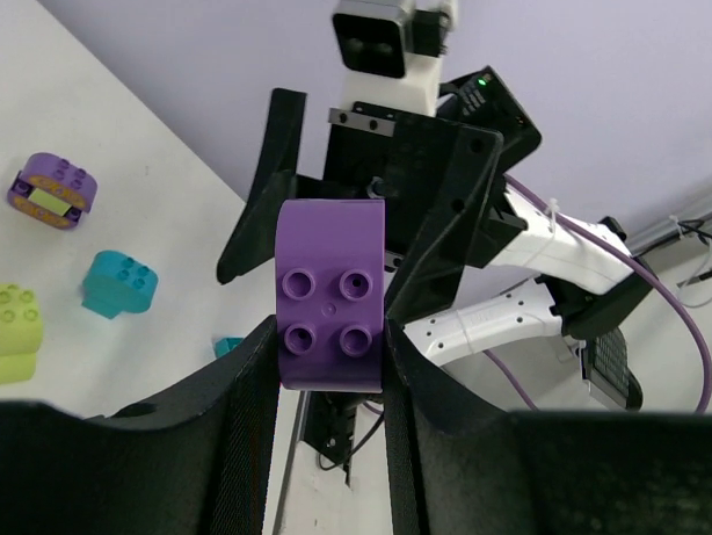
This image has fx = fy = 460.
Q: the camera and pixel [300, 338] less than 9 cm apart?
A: No.
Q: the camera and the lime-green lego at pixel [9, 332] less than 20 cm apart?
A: No.
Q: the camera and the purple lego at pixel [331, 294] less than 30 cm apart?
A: Yes.
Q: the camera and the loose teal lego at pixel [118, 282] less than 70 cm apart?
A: Yes.
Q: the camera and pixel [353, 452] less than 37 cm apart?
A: No.
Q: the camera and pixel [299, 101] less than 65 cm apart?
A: Yes.
